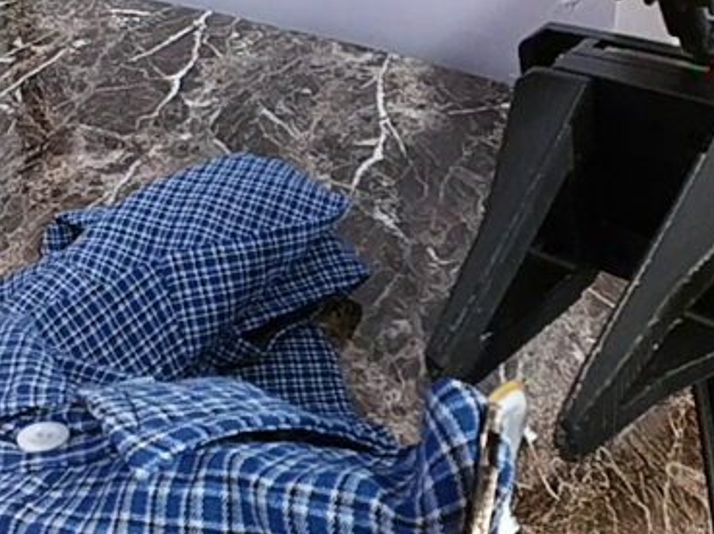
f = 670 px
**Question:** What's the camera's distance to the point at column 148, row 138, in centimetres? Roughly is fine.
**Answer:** About 43 cm.

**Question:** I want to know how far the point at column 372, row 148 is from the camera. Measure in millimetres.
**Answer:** 462 mm or so.

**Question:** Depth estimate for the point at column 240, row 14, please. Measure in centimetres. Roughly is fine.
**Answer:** I'd estimate 64 cm.

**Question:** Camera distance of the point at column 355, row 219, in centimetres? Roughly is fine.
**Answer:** Approximately 41 cm.

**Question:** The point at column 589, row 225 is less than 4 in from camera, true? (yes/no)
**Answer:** no

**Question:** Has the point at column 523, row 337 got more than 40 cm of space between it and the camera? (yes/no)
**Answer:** no

